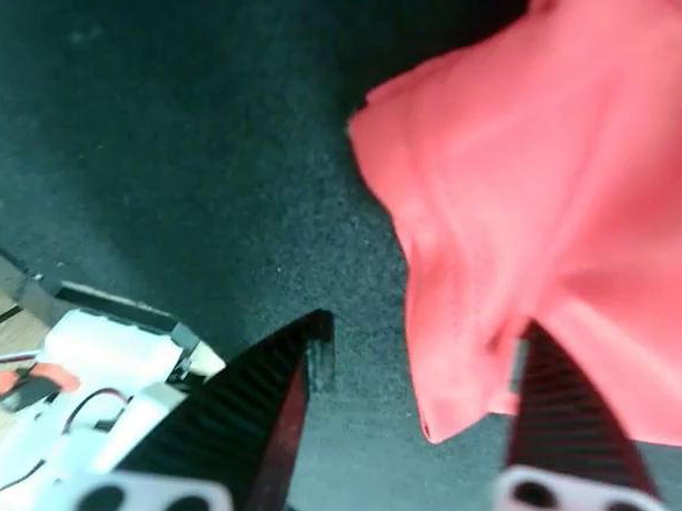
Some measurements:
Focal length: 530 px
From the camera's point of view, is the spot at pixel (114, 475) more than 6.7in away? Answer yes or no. no
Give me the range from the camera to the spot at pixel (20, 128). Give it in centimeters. approximately 15.9cm
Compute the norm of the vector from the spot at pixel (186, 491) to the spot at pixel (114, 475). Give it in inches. approximately 0.5in
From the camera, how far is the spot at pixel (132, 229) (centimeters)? approximately 17.8cm
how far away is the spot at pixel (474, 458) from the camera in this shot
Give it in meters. approximately 0.213m
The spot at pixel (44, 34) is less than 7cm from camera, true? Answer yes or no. no
